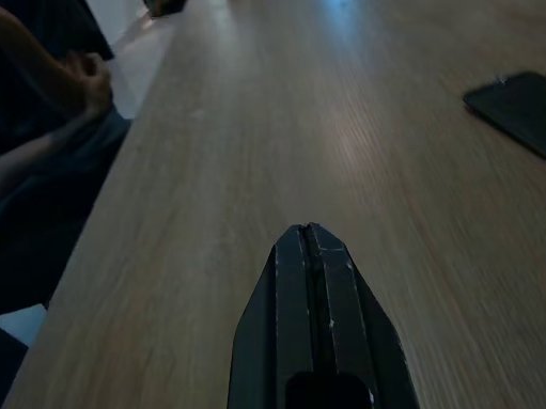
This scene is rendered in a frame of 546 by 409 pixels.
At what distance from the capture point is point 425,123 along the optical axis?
1.087 feet

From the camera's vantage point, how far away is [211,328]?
0.245 metres

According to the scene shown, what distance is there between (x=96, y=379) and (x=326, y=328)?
0.212 m

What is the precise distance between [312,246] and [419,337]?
0.144 metres

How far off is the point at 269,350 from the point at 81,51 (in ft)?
3.016

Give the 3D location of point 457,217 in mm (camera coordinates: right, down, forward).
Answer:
(108, 8, 253)

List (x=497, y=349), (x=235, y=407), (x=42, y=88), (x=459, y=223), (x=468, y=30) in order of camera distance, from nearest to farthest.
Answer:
(x=235, y=407), (x=497, y=349), (x=459, y=223), (x=468, y=30), (x=42, y=88)

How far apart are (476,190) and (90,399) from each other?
24.9 centimetres

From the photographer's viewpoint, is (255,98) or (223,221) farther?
(255,98)

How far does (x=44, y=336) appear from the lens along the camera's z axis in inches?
10.76

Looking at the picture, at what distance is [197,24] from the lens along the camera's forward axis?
2.338 ft

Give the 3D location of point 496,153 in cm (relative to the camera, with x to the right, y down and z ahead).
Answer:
(14.8, -3.4, 28.4)

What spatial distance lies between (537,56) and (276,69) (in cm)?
25.4

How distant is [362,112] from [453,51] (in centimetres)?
12.0

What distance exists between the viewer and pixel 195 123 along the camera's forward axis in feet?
1.443

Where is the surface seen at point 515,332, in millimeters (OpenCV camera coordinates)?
(109, 58, 195)

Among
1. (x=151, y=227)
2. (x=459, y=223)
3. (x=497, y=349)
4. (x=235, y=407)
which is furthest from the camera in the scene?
(x=151, y=227)

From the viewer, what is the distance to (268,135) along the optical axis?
38.3 cm

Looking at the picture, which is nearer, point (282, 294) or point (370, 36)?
point (282, 294)

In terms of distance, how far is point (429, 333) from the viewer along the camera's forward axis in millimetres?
208

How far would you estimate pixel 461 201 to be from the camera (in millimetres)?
262

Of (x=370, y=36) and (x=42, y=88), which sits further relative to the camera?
(x=42, y=88)

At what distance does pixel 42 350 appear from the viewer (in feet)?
0.869
